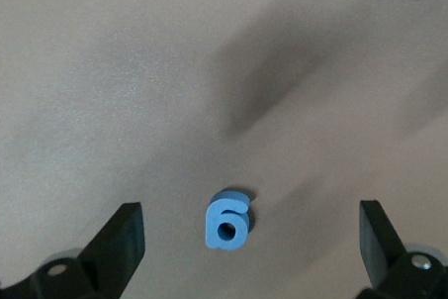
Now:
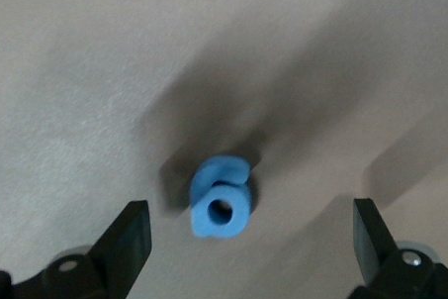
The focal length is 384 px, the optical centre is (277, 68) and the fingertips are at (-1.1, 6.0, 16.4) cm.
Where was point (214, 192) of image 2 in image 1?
[223, 217]
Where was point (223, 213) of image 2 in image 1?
[229, 232]
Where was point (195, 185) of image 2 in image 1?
[209, 211]
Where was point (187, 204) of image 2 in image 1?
[203, 224]
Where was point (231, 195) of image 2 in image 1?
[236, 220]
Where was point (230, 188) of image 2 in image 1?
[235, 215]
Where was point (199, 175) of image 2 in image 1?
[212, 205]
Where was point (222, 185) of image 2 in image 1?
[229, 213]
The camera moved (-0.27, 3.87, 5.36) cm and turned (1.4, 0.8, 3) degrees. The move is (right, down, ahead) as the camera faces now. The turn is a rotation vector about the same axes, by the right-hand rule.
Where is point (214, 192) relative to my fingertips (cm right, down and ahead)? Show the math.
Match in image 1: (223, 217)
Lens distortion: small
Without the rotation = (223, 217) rotated by (-1.4, -0.8, -3) degrees = (225, 231)
Shift in y = 231 - 192 = 39 px
Pixels from centre = 231 - 68 = 163 px
Depth = (focal length * move down - pixels from centre * move ahead) / shift = (384 * 3.87 - 163 * 5.36) / 39 = (1486.08 - 873.68) / 39 = 612.4 / 39 = 15.7 cm
Right of the camera = (x - centre x) * depth / focal length = (214 - 277) * 15.7 / 384 = -2.6 cm
Down from the camera = (y - centre y) * depth / focal length = (192 - 68) * 15.7 / 384 = 5.1 cm
From the fingertips = (right, down, depth) - fingertips = (-2.6, 5.1, 15.7) - (-1.1, 6.0, 16.4) = (-1.5, -0.9, -0.7) cm
If I closed now, would that point be between the fingertips? yes
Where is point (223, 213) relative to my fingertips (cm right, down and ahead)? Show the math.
Match in image 1: (229, 232)
Lens distortion: small
Without the rotation = (229, 232) rotated by (-1.4, -0.8, -3) degrees = (232, 246)
Shift in y = 246 - 213 = 33 px
Pixels from centre = 246 - 68 = 178 px
Depth = (focal length * move down - pixels from centre * move ahead) / shift = (384 * 3.87 - 178 * 5.36) / 33 = (1486.08 - 954.08) / 33 = 532 / 33 = 16.1 cm
Right of the camera = (x - centre x) * depth / focal length = (223 - 277) * 16.1 / 384 = -2.3 cm
Down from the camera = (y - centre y) * depth / focal length = (213 - 68) * 16.1 / 384 = 6.1 cm
From the fingertips = (right, down, depth) - fingertips = (-2.3, 6.1, 16.1) - (-1.1, 6.0, 16.4) = (-1.2, 0.1, -0.3) cm
If I closed now, would that point be between the fingertips? yes
